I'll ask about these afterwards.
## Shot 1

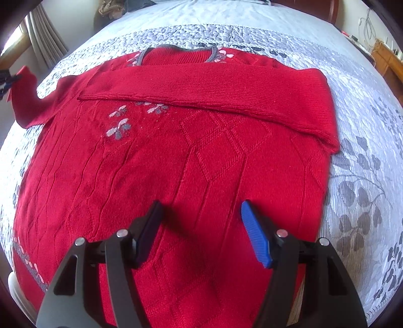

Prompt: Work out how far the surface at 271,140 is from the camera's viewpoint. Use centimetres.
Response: 14 centimetres

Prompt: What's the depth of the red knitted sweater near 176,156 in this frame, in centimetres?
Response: 14 centimetres

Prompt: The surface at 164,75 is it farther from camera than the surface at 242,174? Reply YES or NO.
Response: YES

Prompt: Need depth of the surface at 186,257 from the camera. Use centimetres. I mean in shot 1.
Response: 10 centimetres

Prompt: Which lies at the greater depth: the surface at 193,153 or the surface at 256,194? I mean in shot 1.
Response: The surface at 193,153

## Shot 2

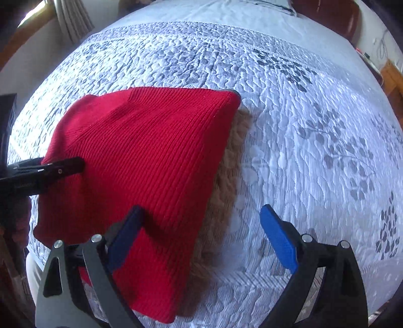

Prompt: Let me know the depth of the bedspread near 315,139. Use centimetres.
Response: 21 centimetres

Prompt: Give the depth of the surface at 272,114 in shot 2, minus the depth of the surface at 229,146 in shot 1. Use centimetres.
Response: 8 centimetres

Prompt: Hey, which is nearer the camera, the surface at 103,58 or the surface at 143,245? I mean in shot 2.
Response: The surface at 143,245

